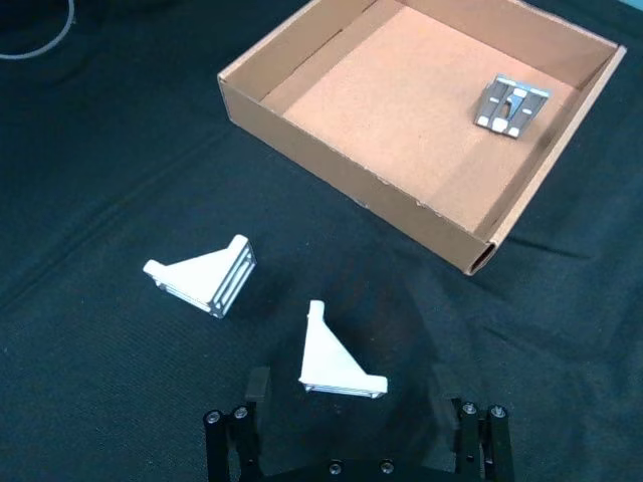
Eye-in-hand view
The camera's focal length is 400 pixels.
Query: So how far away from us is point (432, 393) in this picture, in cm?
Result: 15.2
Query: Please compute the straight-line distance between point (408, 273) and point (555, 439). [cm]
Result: 11.4
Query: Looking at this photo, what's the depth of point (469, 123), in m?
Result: 0.289
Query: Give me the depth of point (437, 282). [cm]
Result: 23.8
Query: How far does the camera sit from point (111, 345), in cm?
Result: 21.9
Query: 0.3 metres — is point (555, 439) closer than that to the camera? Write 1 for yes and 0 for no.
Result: 1
